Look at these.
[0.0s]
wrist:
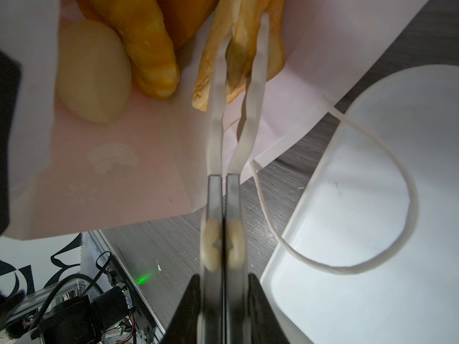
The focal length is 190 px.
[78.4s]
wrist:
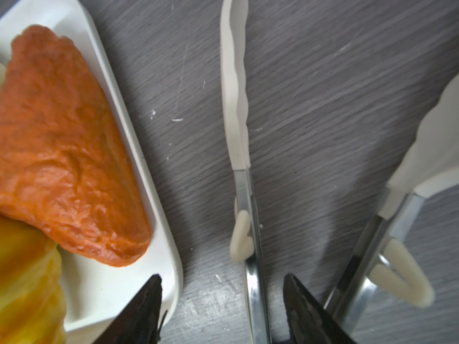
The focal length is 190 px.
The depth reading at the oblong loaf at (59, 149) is 9.0cm.
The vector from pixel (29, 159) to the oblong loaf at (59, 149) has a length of 1.3cm.
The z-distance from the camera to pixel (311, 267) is 11.1cm.
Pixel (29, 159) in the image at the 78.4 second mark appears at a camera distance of 8.8cm.
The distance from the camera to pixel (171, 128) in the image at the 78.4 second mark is 12.4cm.
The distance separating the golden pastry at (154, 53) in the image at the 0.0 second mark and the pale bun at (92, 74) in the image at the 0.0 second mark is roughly 5.3cm.
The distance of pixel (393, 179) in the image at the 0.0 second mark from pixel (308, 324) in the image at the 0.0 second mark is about 14.0cm.
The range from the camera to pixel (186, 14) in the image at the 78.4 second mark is 11.8cm.
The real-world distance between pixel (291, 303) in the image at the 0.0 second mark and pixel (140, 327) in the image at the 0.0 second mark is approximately 36.1cm.
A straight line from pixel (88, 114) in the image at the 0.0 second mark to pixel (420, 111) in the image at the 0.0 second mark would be 24.2cm long.
